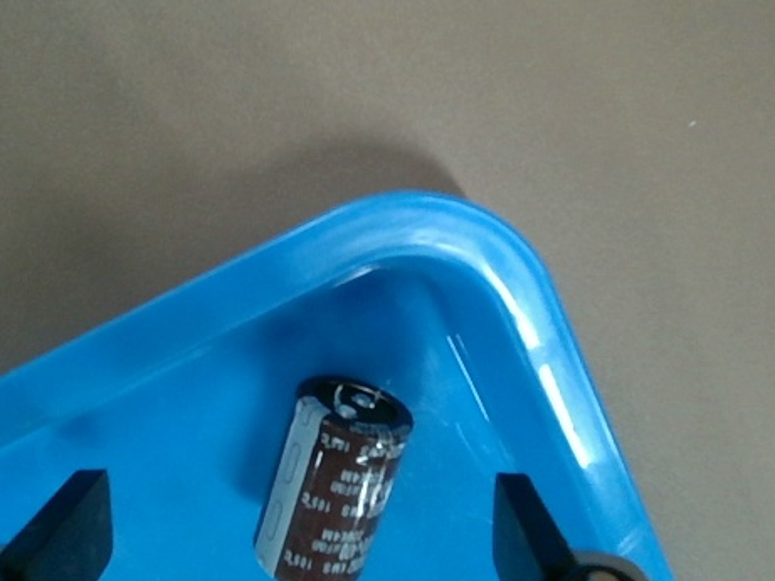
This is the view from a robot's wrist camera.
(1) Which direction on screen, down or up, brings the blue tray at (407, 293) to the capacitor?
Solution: down
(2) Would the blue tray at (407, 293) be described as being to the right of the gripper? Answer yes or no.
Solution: yes
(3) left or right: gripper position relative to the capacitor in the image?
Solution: left
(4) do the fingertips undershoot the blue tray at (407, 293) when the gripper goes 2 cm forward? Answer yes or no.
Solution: no
